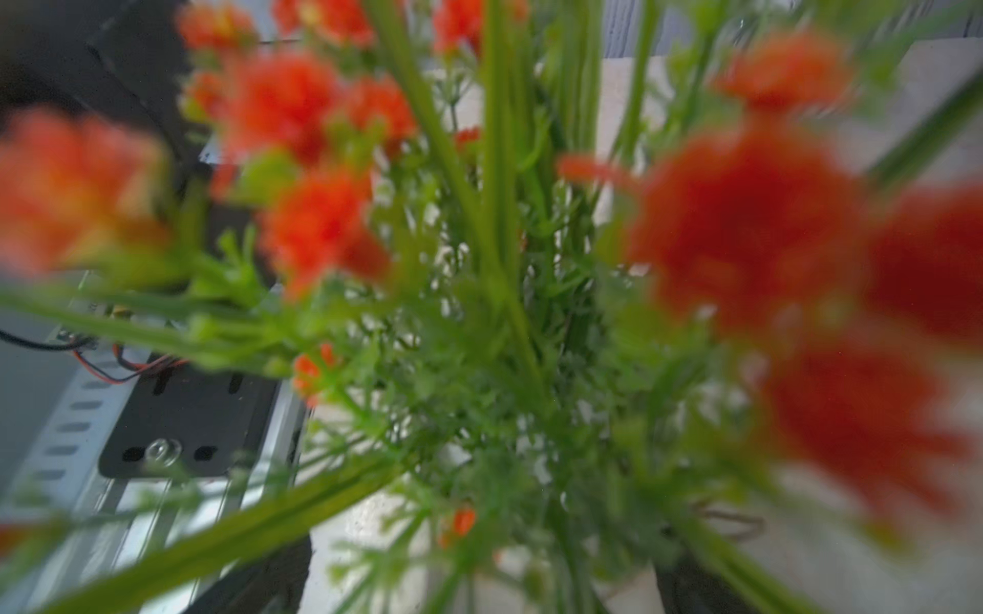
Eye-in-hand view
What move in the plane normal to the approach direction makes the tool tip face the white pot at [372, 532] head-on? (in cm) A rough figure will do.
5 cm to the left and 5 cm down.

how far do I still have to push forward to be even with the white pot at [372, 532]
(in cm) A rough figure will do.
Roughly 3 cm ahead of the tips.

